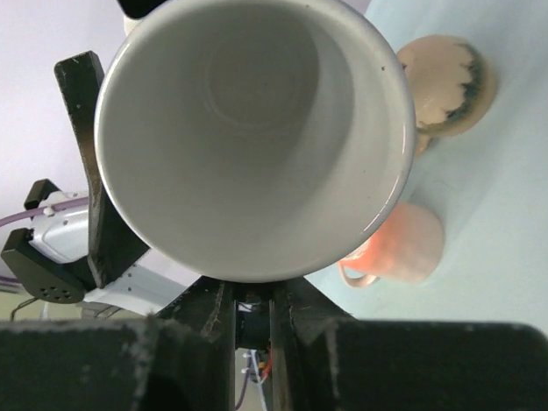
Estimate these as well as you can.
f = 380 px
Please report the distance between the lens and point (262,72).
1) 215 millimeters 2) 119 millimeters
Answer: 2
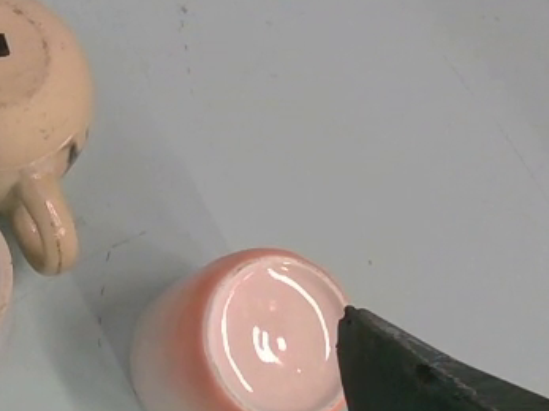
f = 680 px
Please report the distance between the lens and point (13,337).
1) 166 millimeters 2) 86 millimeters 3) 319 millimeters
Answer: 3
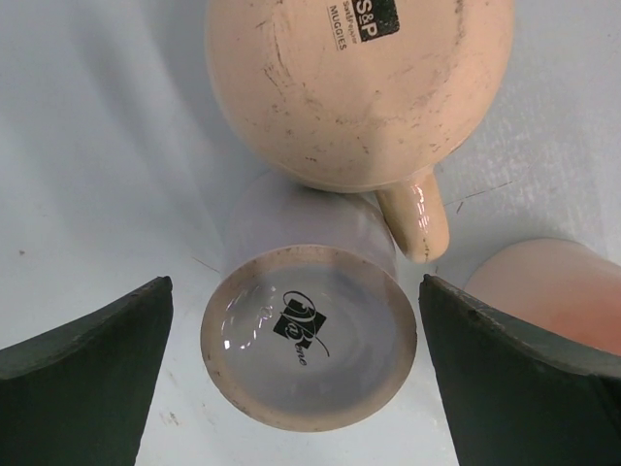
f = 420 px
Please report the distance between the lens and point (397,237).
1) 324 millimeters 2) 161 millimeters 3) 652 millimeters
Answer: 2
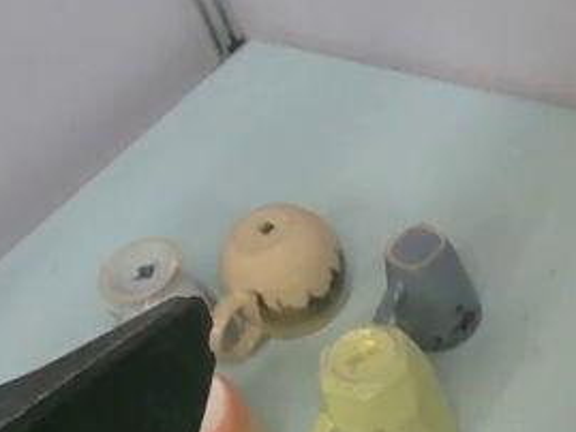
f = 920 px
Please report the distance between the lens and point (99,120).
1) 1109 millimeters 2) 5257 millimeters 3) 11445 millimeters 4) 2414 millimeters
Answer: 1
